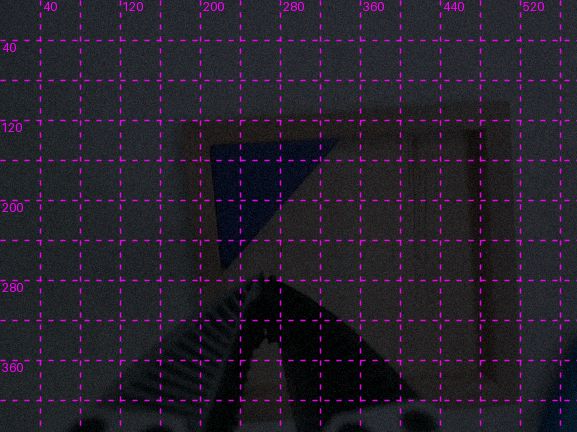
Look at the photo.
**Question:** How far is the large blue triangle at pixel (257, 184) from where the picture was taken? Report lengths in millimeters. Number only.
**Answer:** 156

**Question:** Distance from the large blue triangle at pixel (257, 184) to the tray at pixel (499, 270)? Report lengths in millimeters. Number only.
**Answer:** 95

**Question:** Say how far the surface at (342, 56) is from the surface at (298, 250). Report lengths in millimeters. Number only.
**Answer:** 75

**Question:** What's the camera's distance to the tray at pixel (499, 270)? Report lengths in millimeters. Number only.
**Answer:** 152

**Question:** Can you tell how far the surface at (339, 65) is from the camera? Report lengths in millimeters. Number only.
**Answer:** 153

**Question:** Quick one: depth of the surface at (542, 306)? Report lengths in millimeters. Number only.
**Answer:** 159

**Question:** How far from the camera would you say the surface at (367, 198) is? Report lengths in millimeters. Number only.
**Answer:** 158

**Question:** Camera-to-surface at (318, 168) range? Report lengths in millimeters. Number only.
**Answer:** 156

